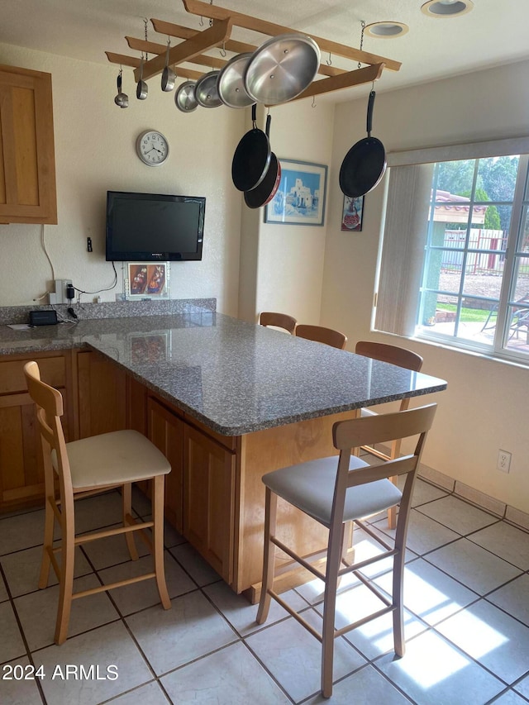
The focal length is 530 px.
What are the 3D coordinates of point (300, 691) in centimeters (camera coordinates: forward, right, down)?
(175, 12, 112)

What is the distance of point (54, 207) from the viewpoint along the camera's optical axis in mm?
2814

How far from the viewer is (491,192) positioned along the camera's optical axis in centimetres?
298

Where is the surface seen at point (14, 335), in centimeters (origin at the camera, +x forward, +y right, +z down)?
(276, -131, -9)

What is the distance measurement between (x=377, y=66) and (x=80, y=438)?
2.27 meters

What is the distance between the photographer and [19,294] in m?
3.09

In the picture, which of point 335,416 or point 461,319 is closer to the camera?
point 335,416

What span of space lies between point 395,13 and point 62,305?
233cm

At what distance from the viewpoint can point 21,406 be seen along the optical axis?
2.62m

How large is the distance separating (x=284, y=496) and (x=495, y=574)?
129cm

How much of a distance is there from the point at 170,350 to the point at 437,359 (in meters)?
1.69

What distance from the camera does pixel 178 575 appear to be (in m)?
2.29

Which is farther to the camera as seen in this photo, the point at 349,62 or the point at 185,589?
the point at 349,62

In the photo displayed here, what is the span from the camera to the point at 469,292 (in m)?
3.15

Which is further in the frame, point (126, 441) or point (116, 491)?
point (116, 491)

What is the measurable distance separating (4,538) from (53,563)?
652mm

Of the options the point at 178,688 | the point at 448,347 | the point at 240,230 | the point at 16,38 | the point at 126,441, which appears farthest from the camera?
the point at 240,230

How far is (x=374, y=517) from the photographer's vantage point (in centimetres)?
287

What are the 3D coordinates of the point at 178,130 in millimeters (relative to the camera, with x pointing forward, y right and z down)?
(3439, -562, -1442)

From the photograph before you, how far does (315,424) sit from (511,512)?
1494 millimetres

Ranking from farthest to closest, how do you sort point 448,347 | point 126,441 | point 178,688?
point 448,347 → point 126,441 → point 178,688

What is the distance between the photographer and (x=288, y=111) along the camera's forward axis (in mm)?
3629

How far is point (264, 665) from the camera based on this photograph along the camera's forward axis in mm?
1847
